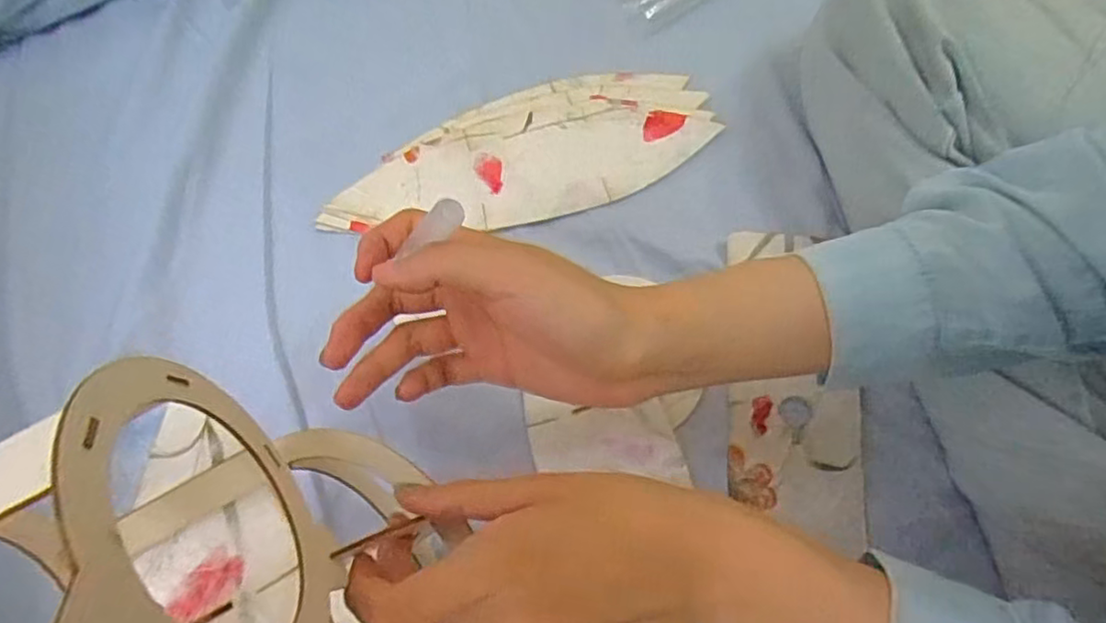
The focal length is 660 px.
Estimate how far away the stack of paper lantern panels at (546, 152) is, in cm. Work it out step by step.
Endpoints: (317, 224), (712, 113)
Physical size: about 28.8 cm
Size in the image = sqrt((712 - 317)^2 + (224 - 113)^2) = 410 px
Distance from the camera = focal length * physical size / size in the image = 660 * 28.8 / 410 = 46.4 cm
